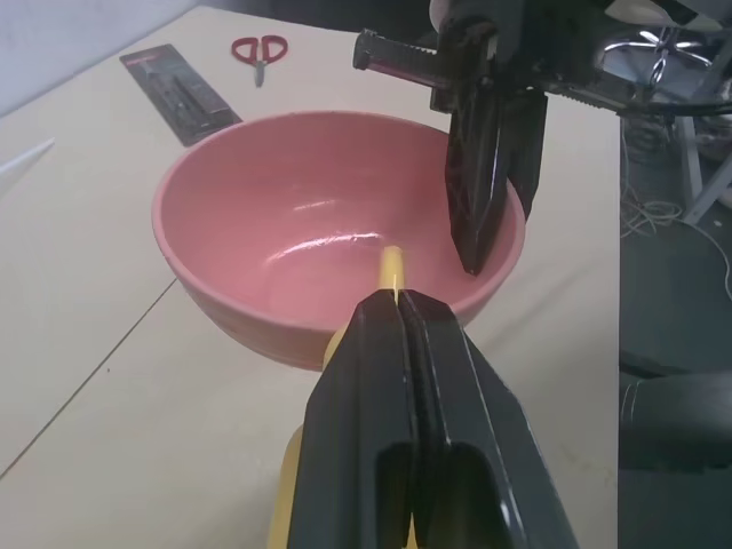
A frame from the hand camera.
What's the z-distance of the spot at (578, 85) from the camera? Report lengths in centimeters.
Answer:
Roughly 16.9 cm.
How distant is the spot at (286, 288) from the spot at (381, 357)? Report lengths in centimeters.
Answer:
Straight line: 13.4 cm.
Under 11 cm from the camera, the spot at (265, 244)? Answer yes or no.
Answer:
No
